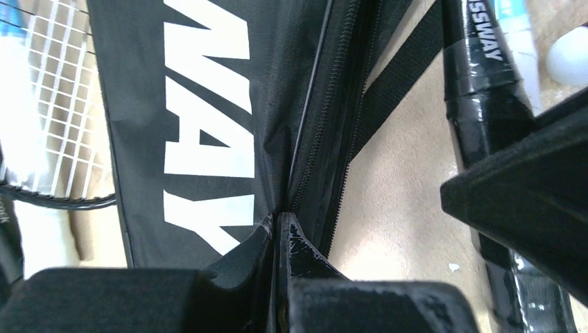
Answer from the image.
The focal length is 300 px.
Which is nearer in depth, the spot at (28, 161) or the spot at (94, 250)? the spot at (28, 161)
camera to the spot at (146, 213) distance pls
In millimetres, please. approx. 174 mm
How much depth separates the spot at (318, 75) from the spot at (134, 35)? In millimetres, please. approx. 28 mm
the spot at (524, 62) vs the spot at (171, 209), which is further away the spot at (171, 209)
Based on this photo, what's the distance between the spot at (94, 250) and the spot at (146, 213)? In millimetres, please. approx. 91 mm
